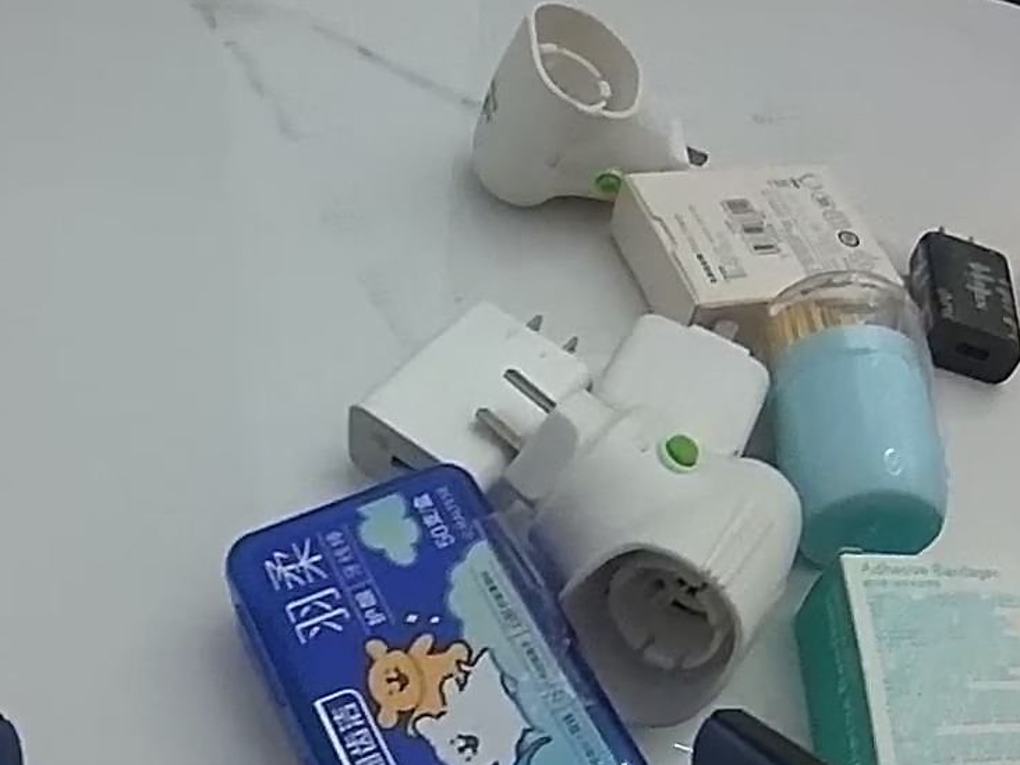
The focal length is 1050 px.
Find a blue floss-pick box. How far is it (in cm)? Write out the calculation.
Pixel: (461, 743)
Endpoints: (297, 752), (565, 621)
Apparent size = sqrt((565 - 297)^2 + (752 - 621)^2) = 298 px
True size ≈ 6.1 cm
Distance = focal length * true size / apparent size = 1050 * 6.1 / 298 = 21.5 cm
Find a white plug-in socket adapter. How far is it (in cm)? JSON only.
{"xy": [422, 417], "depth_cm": 25.4}
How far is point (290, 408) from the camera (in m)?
0.279
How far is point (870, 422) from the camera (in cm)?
23.7
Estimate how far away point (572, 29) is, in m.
0.302
